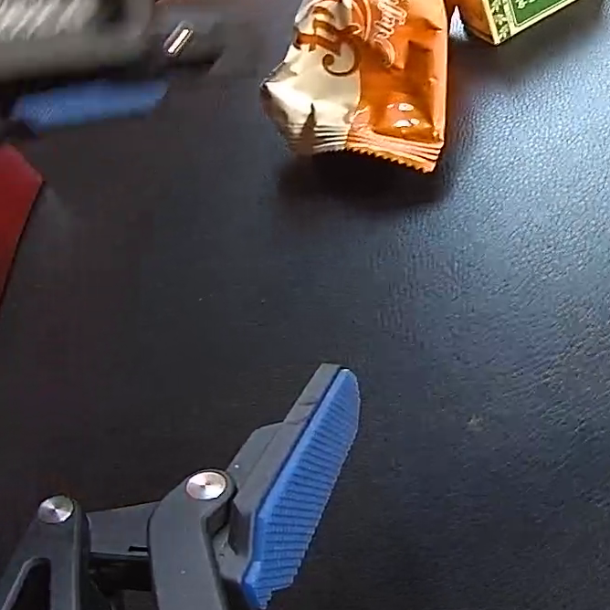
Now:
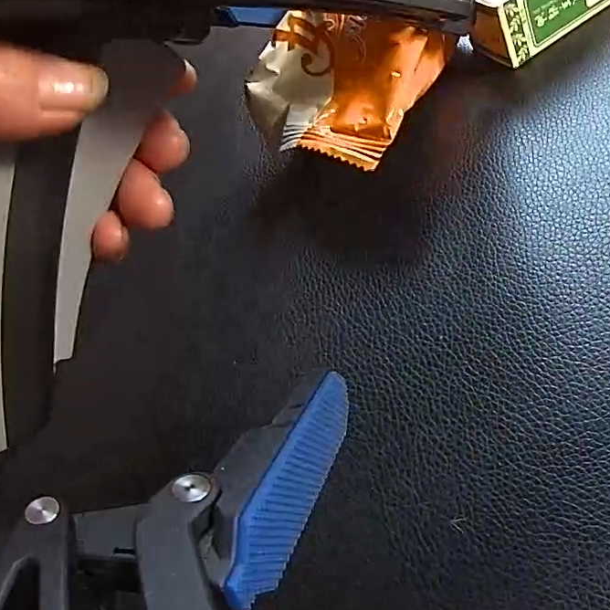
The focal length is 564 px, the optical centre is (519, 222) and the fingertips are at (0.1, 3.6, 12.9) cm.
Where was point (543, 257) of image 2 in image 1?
[536, 204]
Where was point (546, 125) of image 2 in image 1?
[533, 91]
